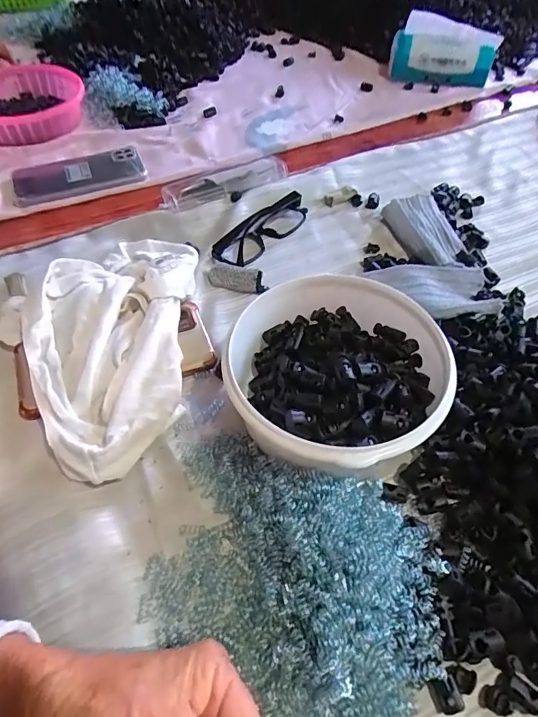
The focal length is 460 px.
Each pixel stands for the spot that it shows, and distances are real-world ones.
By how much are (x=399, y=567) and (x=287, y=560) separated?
2.79 inches

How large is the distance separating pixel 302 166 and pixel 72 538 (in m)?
0.558

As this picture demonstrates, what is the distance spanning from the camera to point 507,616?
0.892 ft

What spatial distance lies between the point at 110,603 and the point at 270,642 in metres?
0.105

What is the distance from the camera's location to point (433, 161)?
0.639 metres

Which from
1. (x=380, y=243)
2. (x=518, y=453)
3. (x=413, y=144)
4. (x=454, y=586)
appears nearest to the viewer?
(x=454, y=586)

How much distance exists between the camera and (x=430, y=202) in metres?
0.531

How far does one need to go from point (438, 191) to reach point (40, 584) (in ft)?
1.881

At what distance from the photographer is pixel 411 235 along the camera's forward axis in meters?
0.497

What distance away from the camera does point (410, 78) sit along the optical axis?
0.781m

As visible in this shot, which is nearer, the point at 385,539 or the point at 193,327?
the point at 385,539

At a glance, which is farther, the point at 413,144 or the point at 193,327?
the point at 413,144

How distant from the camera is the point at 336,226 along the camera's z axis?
54.3cm

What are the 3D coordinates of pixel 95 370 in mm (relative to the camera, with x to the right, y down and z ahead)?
(-145, 10, 382)

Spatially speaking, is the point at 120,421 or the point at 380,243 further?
the point at 380,243

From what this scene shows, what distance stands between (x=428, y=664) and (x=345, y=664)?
0.049 m

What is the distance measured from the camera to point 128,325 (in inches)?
16.02

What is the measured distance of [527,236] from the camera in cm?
52.6

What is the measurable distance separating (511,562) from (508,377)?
5.39 inches

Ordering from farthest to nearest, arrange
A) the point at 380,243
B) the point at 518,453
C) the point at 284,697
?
the point at 380,243
the point at 518,453
the point at 284,697

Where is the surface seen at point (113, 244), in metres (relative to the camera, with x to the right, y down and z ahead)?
(-0.181, -0.133, 0.534)

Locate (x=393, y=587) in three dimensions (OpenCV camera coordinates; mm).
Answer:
(77, 141, 281)

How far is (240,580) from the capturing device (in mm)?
302
